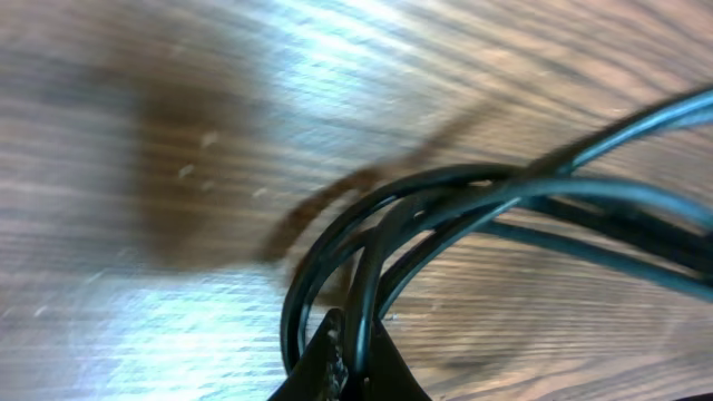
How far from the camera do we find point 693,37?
0.473 ft

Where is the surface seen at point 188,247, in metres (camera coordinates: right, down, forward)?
(-0.048, 0.013, 0.102)

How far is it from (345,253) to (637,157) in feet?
0.438

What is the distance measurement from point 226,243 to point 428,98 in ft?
0.247

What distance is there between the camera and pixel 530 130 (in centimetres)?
13.0

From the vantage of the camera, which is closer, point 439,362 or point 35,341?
point 35,341

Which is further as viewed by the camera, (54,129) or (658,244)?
(658,244)

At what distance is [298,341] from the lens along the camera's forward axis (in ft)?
0.366

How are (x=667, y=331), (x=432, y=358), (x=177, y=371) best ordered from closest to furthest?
(x=177, y=371) → (x=432, y=358) → (x=667, y=331)

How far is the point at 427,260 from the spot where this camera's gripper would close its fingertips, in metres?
0.035

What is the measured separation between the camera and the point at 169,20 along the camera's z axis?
0.284 feet

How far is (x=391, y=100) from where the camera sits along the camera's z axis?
0.110 metres

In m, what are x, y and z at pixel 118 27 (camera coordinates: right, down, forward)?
(-0.056, -0.041, 0.084)

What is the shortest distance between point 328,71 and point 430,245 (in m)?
0.061

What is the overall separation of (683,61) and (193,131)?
0.187 m

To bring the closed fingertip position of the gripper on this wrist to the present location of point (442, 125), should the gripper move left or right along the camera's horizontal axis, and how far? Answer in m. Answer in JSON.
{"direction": "right", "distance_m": 0.029}

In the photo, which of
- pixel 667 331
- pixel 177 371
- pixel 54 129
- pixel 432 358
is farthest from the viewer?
pixel 667 331

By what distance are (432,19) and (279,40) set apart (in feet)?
0.152

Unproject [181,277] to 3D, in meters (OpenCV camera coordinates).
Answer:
(-0.051, 0.022, 0.103)

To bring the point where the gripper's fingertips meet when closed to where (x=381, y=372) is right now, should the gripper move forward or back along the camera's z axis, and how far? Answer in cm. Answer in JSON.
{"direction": "back", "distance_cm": 3.4}

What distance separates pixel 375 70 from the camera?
106 mm

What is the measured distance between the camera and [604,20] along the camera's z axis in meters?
0.128

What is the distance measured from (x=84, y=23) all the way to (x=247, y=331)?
3.63 inches

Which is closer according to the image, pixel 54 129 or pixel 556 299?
pixel 54 129

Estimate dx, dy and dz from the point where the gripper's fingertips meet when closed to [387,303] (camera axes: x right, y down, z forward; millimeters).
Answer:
(10, -1, 19)

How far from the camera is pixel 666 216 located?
16.3 centimetres

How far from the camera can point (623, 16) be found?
0.427 feet
